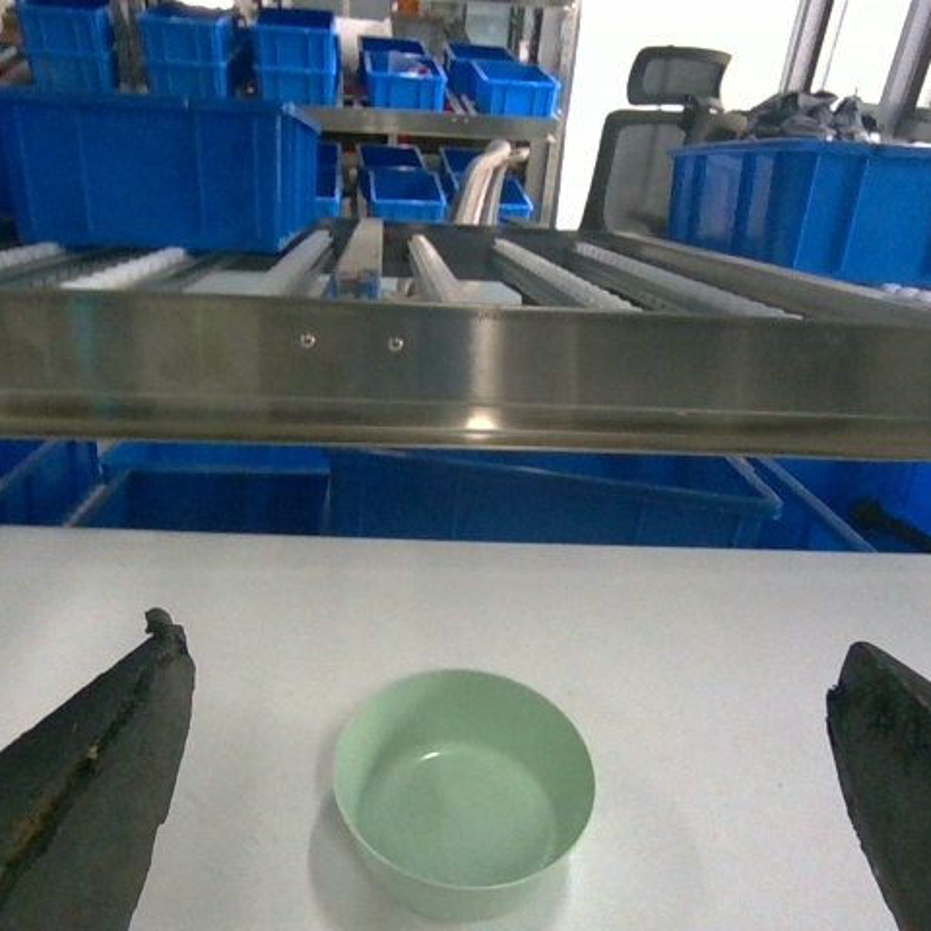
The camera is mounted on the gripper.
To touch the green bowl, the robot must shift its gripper 3 millimetres left, 264 millimetres down and 188 millimetres forward.
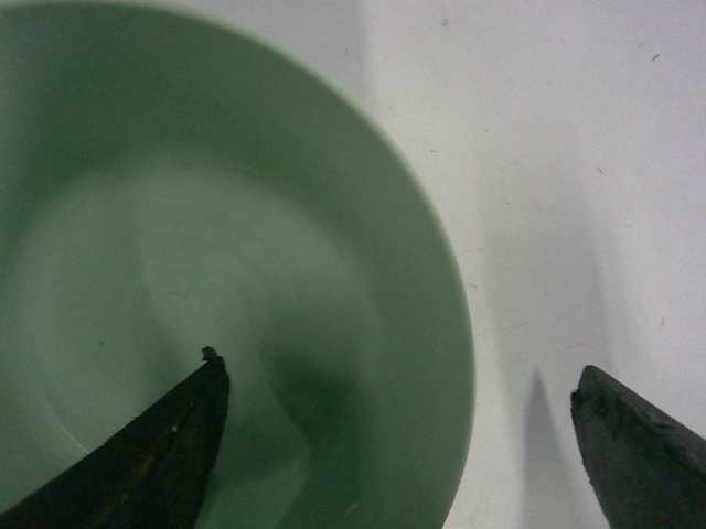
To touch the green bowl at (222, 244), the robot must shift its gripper 45 millimetres left, 21 millimetres up and 23 millimetres forward.
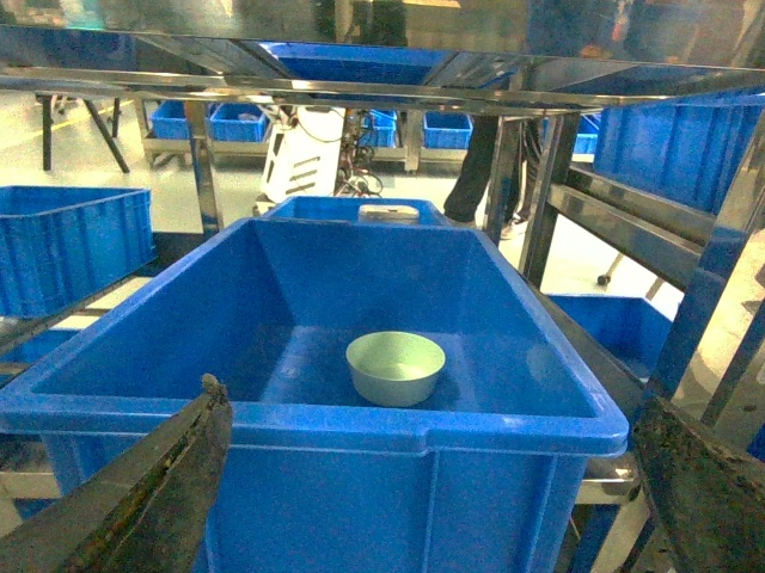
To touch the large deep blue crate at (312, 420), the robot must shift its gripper 53 millimetres left, 112 millimetres down and 108 millimetres forward.
